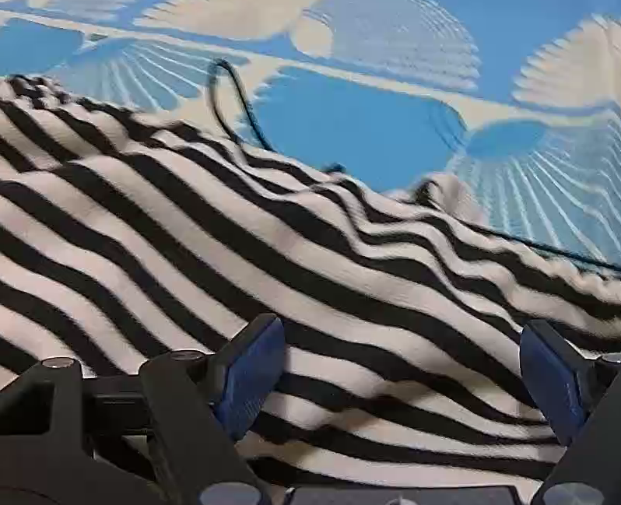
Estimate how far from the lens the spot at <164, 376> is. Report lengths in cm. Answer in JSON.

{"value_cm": 9.3}

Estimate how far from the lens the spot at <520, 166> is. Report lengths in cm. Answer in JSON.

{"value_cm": 28.1}

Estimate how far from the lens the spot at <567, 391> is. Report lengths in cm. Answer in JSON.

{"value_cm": 9.6}

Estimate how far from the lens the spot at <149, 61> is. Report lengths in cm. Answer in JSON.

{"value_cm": 38.2}

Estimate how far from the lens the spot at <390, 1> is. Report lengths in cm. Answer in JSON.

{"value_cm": 42.5}

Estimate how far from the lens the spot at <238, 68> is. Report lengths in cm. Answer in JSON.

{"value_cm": 36.8}

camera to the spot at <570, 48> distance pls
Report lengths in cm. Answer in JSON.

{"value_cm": 36.0}

